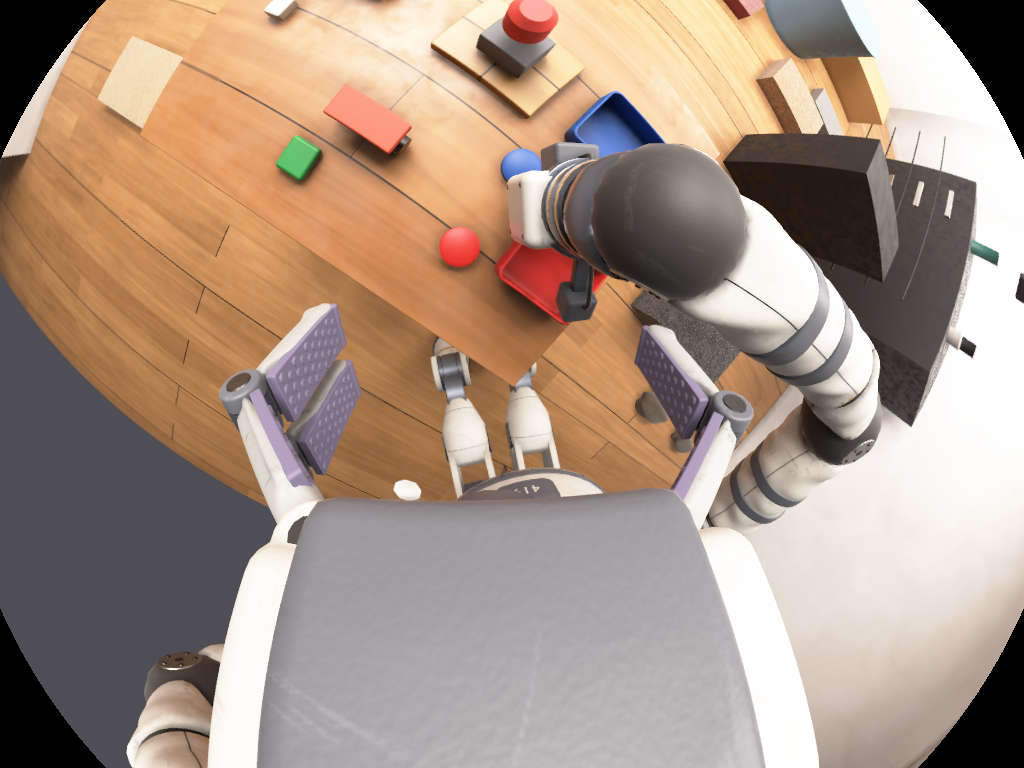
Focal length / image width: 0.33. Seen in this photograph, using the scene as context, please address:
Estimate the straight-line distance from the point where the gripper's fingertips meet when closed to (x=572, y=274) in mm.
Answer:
125

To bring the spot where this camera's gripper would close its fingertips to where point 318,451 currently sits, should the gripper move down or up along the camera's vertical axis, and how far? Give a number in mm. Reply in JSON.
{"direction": "down", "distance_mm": 38}

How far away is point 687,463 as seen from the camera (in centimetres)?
7.5

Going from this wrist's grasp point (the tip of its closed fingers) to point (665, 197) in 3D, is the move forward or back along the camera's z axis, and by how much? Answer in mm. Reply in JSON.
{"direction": "back", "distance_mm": 38}

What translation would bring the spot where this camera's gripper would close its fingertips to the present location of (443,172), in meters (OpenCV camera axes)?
(-0.065, -0.207, 0.170)

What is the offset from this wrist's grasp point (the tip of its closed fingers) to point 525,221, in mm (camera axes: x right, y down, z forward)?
(16, -85, 61)

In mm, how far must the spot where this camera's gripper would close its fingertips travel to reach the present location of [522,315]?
280

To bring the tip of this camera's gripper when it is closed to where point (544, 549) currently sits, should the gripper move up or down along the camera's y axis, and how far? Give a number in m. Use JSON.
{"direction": "down", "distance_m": 0.026}

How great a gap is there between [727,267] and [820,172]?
4.240 ft

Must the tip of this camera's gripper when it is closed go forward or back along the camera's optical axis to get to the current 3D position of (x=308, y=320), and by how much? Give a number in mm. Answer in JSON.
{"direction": "back", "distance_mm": 30}

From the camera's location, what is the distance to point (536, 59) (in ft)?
0.716

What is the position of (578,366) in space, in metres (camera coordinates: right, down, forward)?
(0.279, -0.073, 1.395)

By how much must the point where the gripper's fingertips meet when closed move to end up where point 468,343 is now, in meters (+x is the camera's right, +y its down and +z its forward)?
(-0.046, -0.034, 0.274)

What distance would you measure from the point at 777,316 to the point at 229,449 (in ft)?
6.112

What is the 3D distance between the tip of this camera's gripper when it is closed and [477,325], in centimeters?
27.3

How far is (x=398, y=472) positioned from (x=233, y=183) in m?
1.397

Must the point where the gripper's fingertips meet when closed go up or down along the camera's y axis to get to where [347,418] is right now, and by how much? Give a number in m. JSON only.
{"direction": "down", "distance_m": 0.029}

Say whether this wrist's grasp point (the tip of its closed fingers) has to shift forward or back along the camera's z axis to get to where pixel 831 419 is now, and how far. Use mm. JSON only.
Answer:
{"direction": "forward", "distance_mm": 33}

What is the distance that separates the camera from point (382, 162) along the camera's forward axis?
28.1 centimetres

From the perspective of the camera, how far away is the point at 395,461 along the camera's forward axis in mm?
1430
